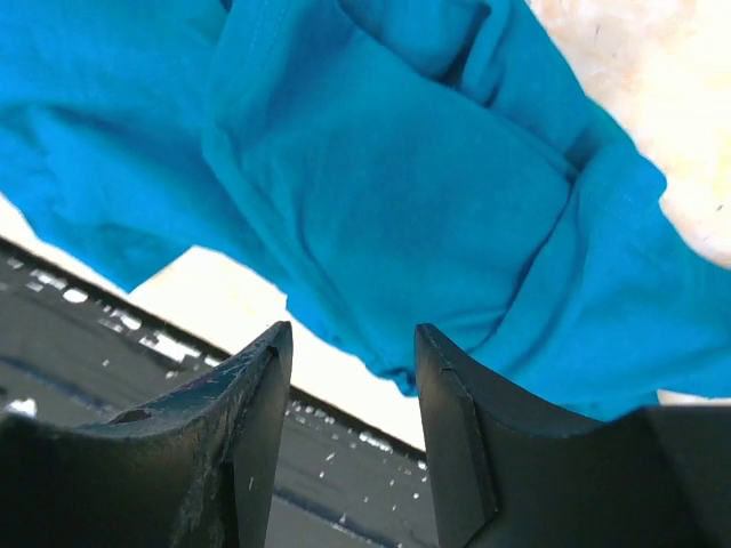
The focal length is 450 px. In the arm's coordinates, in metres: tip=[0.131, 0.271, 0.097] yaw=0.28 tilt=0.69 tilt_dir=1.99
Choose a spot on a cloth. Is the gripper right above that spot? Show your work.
Cloth: at (407, 160)
Where the gripper would land: (365, 309)
Error right in the picture ≈ 0.016 m
Error up in the picture ≈ 0.060 m
Picture right, in the arm's axes = (cos(yaw), sin(yaw)) = (cos(0.28), sin(0.28)) = (0.961, 0.276)
Picture up, in the arm's axes = (-sin(yaw), cos(yaw)) = (-0.276, 0.961)
Move = error right · picture right + error up · picture up = 0.016 · (0.961, 0.276) + 0.060 · (-0.276, 0.961) = (-0.001, 0.062) m
New position = tip + move = (0.131, 0.271) + (-0.001, 0.062) = (0.130, 0.333) m
Length of the move = √((-0.001)² + 0.062²) = 0.062 m
Lined up (within 0.02 m)? 0.062 ≥ 0.02, so no
